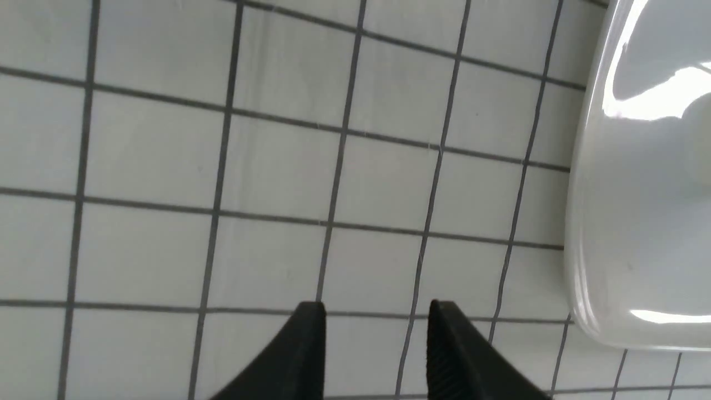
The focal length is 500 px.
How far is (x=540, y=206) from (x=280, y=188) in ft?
0.457

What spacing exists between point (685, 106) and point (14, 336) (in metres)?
0.329

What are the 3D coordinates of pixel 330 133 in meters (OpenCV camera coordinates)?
(-0.012, -0.032, 0.218)

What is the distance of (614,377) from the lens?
0.307 m

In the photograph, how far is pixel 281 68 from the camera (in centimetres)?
20.3

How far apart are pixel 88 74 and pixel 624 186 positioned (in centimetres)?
25.2

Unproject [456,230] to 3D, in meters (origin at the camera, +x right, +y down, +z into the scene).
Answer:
(0.049, 0.012, 0.250)

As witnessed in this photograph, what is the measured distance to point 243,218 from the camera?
0.211 metres

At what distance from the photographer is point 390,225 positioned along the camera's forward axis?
23.5cm

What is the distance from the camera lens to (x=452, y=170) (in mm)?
243

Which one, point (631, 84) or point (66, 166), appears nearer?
point (66, 166)

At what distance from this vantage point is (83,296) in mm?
197

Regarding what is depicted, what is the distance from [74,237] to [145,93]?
0.201ft

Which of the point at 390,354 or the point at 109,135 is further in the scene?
the point at 390,354

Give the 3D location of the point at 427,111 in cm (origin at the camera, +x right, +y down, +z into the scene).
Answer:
(3.2, -4.3, 23.0)

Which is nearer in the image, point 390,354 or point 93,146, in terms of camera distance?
point 93,146

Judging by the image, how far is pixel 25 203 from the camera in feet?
0.602

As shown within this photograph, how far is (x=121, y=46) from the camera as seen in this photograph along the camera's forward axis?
7.18 inches

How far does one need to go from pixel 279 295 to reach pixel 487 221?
0.111m

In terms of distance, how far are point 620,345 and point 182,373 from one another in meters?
0.227

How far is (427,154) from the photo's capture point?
23.6 cm
